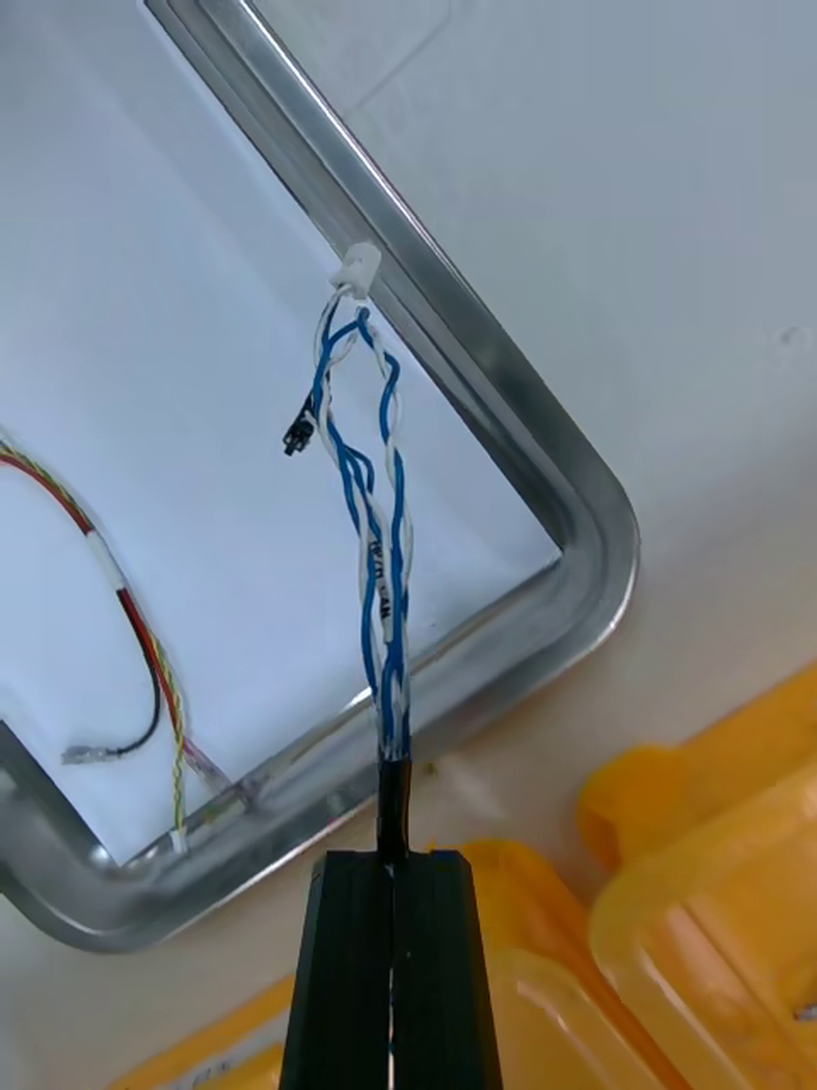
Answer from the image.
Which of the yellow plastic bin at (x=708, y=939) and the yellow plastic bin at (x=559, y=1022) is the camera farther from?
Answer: The yellow plastic bin at (x=708, y=939)
